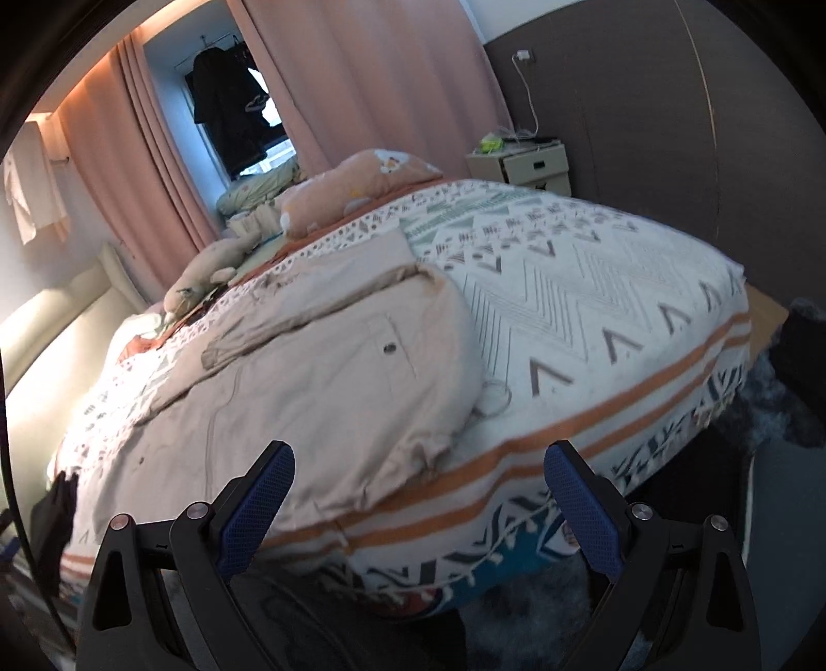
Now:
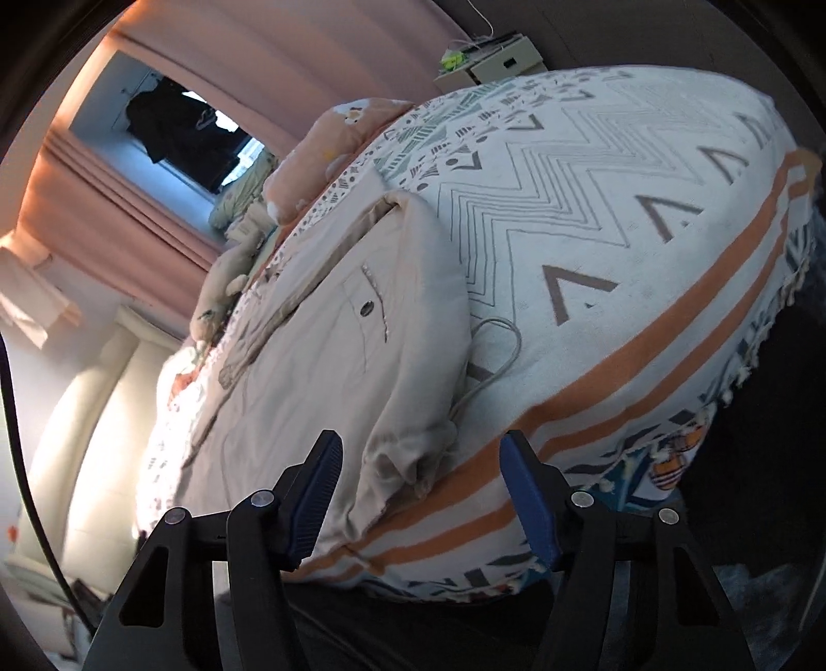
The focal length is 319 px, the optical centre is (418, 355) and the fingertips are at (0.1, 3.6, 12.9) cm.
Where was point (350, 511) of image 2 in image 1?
[368, 485]
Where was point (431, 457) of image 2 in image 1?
[446, 454]
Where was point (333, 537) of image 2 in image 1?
[343, 505]
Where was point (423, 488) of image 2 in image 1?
[429, 476]
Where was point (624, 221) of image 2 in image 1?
[589, 344]
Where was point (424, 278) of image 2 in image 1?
[460, 346]
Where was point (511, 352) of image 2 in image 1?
[501, 405]
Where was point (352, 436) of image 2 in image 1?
[382, 433]
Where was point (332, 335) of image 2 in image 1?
[354, 359]
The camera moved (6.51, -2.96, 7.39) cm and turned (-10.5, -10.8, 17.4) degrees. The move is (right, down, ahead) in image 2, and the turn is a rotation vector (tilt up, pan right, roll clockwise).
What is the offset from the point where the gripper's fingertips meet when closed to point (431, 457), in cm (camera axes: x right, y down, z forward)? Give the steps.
In image 1: (446, 454)
Lens distortion: small
Without the rotation = (446, 454) rotated by (10.5, 10.8, -17.4) degrees = (526, 374)
Shift in x = 526 - 431 = 95 px
Pixels from centre = 526 - 418 = 108 px
Depth = (focal length × move right - pixels from centre × move ahead) / shift = (319 × 6.51 - 108 × 7.39) / 95 = (2076.69 - 798.12) / 95 = 1278.57 / 95 = 13.5 cm
Right of the camera = (x - centre x) × depth / focal length = (431 - 418) × 13.5 / 319 = 0.6 cm
Down from the camera = (y - centre y) × depth / focal length = (457 - 355) × 13.5 / 319 = 4.3 cm
From the fingertips = (right, down, depth) - fingertips = (0.6, 4.3, 13.5) - (0.1, 3.6, 12.9) = (0.5, 0.7, 0.6) cm
Between the fingers? yes
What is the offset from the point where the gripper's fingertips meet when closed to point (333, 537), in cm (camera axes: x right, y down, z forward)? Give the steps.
In image 1: (343, 505)
Lens distortion: too large to triangulate
Depth ≈ 16.0 cm
Right of the camera ≈ -4.9 cm
Down from the camera ≈ 10.6 cm
From the fingertips = (right, down, depth) - fingertips = (-4.9, 10.6, 16.0) - (0.1, 3.6, 12.9) = (-5.0, 7.0, 3.1) cm
Between the fingers? no
